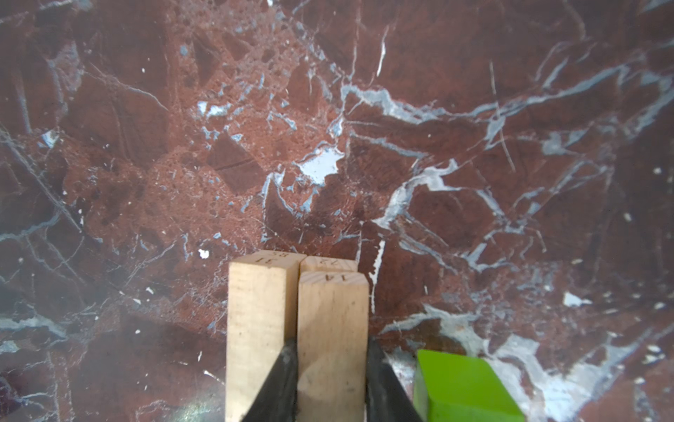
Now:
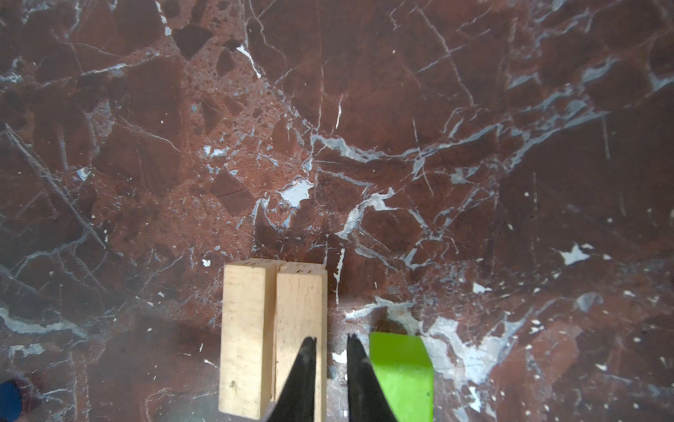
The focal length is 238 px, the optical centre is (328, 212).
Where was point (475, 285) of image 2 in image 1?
[567, 295]
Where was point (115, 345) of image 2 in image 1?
[98, 347]
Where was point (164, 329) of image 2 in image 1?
[155, 332]
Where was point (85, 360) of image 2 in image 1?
[66, 363]
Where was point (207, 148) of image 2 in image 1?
[203, 105]
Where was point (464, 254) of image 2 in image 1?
[555, 252]
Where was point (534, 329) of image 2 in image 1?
[650, 358]
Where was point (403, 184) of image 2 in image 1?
[471, 155]
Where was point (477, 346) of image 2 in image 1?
[564, 376]
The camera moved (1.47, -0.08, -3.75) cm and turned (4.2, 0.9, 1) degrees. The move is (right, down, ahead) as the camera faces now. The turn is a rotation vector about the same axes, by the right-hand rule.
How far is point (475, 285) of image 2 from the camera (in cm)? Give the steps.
In image 1: (567, 295)
Lens distortion: small
Without the rotation = (567, 295) rotated by (-4.2, -0.9, -1) degrees = (568, 309)
Disparity in x = 568 - 475 = 93 px
Pixels from centre = 568 - 328 = 240 px
Depth = (focal length · move right - pixels from centre · move ahead) / disparity = (238 · 1.47 - 240 · (-3.75)) / 93 = (349.86 - (-900)) / 93 = 1249.86 / 93 = 13.4 cm
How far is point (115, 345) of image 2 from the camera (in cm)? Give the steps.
In image 1: (98, 347)
Lens distortion: small, but non-square pixels can throw off triangulation
Depth ≈ 17.6 cm
